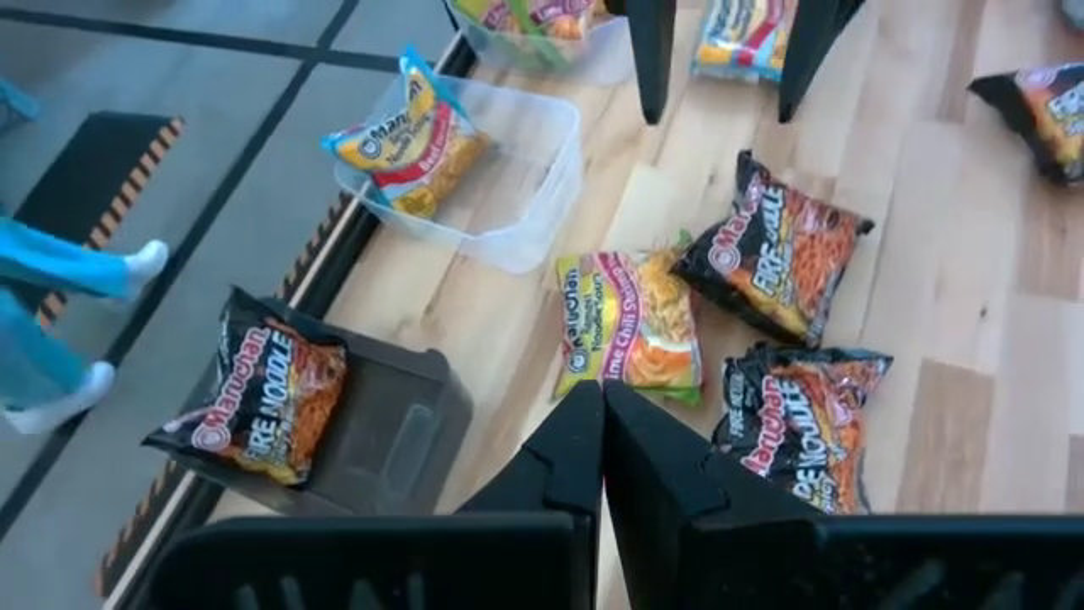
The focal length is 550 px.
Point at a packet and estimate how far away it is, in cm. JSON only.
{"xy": [766, 261], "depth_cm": 40.1}
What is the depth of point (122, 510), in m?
1.363
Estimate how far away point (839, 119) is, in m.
0.497
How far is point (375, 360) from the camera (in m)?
0.465
